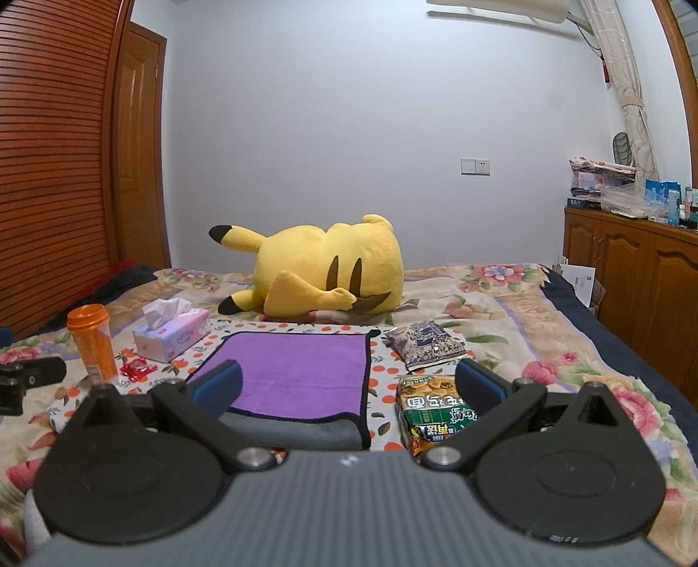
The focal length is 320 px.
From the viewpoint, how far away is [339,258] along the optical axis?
2.519ft

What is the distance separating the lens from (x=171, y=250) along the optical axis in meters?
2.002

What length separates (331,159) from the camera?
1727 mm

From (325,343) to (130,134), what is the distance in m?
1.856

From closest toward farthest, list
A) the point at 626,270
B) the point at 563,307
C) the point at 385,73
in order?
the point at 563,307 < the point at 626,270 < the point at 385,73

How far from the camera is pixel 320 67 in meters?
1.572

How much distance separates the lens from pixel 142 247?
5.581 ft

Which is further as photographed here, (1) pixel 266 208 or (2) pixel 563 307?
(1) pixel 266 208

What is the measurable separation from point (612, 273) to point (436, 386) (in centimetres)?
135.7

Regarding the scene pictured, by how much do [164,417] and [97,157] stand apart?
1205 millimetres

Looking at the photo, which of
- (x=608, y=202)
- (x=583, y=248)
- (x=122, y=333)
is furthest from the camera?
(x=583, y=248)

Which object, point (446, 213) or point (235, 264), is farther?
point (235, 264)

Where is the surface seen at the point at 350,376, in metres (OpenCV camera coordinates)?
(0.001, 0.143, 0.496)

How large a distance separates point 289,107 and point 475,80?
3.601 ft

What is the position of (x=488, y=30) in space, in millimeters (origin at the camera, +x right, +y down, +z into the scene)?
(840, -1551, 1367)

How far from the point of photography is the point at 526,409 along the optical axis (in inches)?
2.74

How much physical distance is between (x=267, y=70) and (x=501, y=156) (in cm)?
147.2

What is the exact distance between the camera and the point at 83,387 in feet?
1.336

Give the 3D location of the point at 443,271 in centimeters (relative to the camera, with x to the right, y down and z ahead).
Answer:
(31.4, -4.6, 105.9)

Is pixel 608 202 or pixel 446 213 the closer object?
pixel 608 202

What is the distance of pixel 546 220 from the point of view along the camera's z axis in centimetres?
164.9

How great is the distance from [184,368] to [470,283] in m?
0.837

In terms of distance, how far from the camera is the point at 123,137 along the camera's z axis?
4.627 feet
